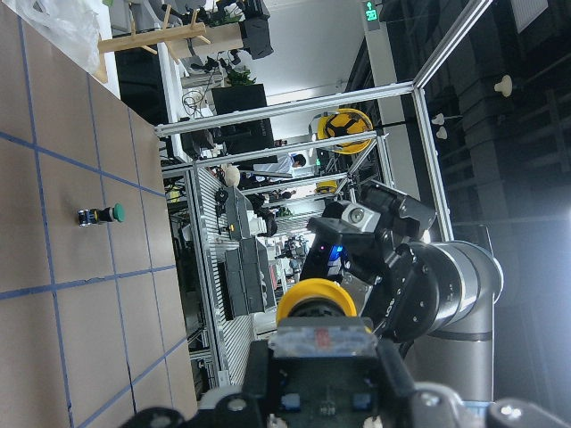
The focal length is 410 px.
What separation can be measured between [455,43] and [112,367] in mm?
1244

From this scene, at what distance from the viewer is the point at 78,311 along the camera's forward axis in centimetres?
76.0

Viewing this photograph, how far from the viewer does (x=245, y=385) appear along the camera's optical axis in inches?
4.69

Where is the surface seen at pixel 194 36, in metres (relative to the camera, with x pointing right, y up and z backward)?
(-0.285, 0.546, -1.256)

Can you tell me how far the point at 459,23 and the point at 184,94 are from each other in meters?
1.587

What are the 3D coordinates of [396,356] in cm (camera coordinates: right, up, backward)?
(3.3, -4.3, -12.7)

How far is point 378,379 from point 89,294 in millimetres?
812

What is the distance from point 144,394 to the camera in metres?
0.984

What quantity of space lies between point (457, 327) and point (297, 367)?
30.9cm

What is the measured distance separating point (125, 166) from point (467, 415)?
1152 mm

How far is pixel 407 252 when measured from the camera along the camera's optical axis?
28.2cm

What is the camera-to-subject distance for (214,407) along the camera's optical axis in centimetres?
10.9

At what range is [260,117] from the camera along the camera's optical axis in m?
1.479

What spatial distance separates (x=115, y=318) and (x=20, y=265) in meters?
0.319

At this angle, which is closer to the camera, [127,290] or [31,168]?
[31,168]

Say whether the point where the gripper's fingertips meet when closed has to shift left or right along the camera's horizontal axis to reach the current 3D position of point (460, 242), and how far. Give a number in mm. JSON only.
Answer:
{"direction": "right", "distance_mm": 154}

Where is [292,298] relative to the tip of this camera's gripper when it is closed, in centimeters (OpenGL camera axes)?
(-1.0, 1.9, -3.2)

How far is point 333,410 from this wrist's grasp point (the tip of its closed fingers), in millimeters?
37

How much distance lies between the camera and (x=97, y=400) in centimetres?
76.8

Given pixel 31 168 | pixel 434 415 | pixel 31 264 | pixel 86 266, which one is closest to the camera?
pixel 434 415

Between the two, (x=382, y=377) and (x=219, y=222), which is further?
(x=219, y=222)

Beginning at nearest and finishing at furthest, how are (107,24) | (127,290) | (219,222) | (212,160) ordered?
1. (127,290)
2. (107,24)
3. (212,160)
4. (219,222)

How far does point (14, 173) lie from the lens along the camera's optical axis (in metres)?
0.648

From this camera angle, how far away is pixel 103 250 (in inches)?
35.77

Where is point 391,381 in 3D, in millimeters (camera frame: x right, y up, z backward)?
(29, -46, -115)

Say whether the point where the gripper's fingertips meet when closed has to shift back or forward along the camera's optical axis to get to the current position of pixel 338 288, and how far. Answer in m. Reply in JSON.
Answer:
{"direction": "forward", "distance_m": 0.029}

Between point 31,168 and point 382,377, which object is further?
point 31,168
